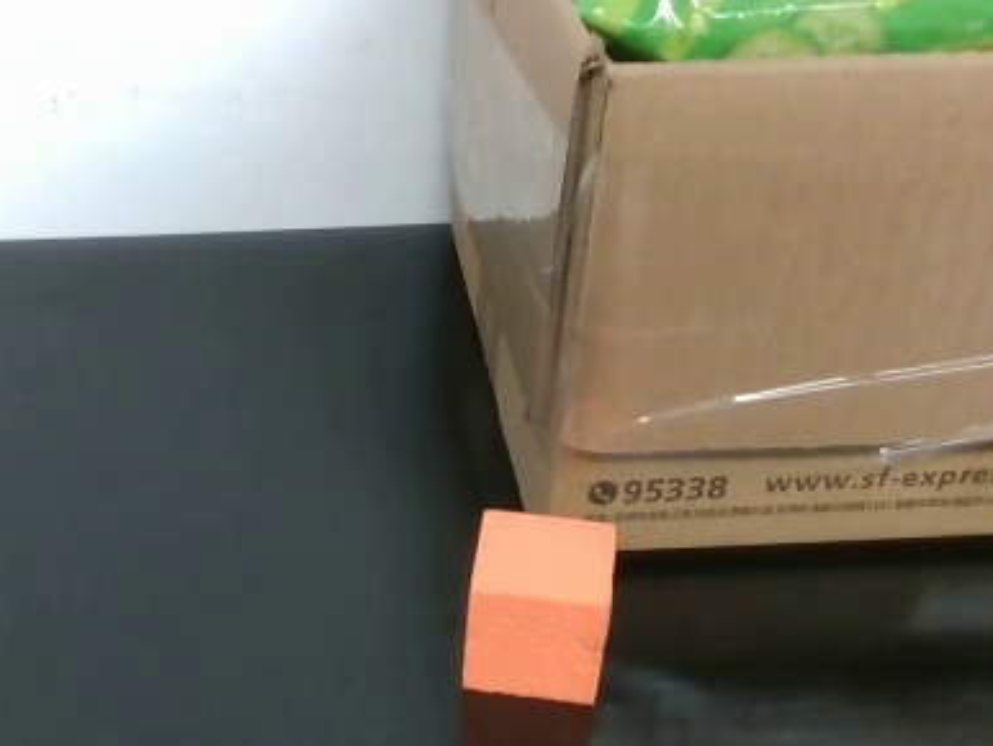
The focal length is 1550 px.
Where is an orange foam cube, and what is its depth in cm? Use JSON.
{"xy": [544, 574], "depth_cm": 41.7}
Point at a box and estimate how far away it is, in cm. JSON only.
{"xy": [788, 297], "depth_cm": 41.0}
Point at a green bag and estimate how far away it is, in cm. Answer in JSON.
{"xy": [652, 6], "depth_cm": 48.2}
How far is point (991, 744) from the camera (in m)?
0.415
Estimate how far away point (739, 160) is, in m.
0.383
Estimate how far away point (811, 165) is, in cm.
38.5
